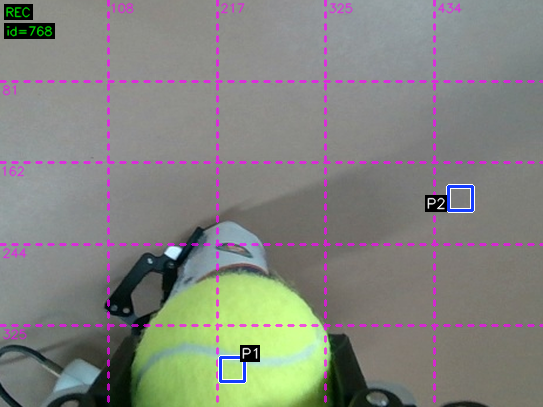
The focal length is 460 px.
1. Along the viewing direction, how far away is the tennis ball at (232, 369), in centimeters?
From the lens, the tennis ball at (232, 369) is about 11.7cm away.
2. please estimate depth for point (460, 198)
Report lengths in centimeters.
From where the picture was taken, point (460, 198) is about 45.3cm away.
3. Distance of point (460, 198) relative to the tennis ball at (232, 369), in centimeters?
Straight-line distance, the tennis ball at (232, 369) to point (460, 198): 39.3cm.
